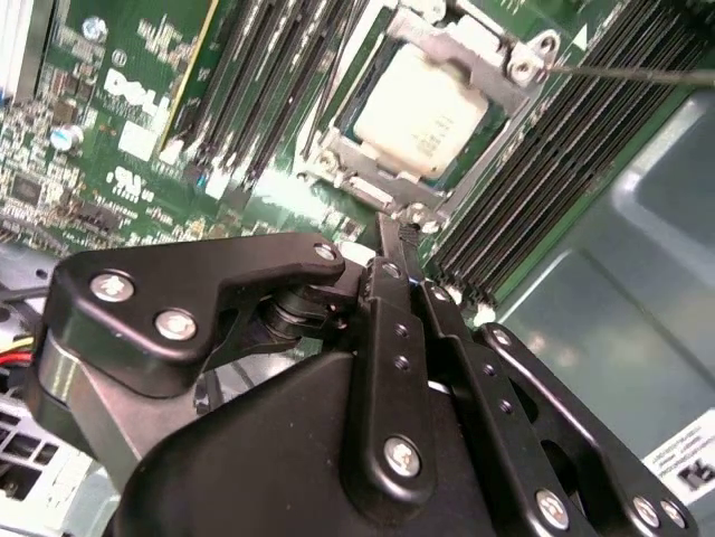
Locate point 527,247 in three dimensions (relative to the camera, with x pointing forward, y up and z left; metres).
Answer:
(0.208, 0.009, -0.081)

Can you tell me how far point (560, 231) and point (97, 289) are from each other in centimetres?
19.4

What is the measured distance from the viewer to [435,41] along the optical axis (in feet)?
0.524

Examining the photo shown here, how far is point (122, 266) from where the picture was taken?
0.075 m

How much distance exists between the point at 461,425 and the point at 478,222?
0.430 feet

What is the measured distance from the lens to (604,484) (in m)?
0.086

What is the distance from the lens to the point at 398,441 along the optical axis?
0.216 feet

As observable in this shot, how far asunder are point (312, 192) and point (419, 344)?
118 millimetres

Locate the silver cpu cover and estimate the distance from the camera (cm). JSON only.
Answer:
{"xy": [467, 44], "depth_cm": 16.1}

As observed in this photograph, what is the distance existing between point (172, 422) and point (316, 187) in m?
0.141

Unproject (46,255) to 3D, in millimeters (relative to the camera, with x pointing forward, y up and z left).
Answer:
(223, 5, 158)

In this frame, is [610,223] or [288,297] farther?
[610,223]

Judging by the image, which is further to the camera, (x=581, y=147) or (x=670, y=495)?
(x=581, y=147)

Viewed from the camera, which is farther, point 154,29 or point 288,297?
point 154,29

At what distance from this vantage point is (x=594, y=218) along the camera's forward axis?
0.647ft

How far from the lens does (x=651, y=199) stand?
0.582ft

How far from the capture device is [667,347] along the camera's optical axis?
0.142m

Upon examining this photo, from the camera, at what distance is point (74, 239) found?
20.6cm

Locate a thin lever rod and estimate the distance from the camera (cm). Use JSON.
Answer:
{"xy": [626, 73], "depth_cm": 13.0}
